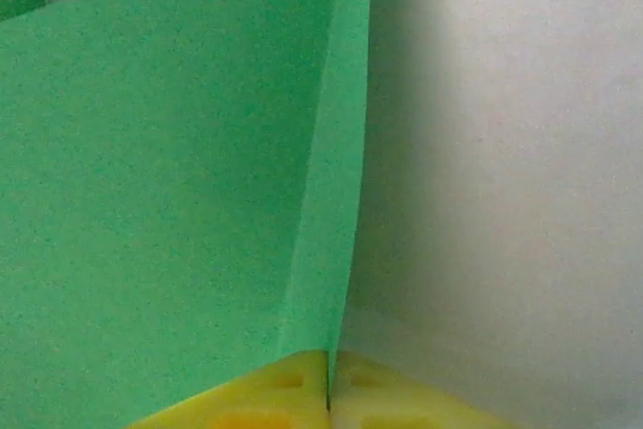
Q1. In the wrist view, how should the gripper be shifted to sit in line with the green paper at pixel (116, 172) (inches)? Digits only. Count right and down as positive.
A1. [-1.5, -1.2]

Q2. How far is the green paper at pixel (116, 172) beyond where the jaws currently end, along the gripper axis (inches)? Digits only.
A2. 0.8

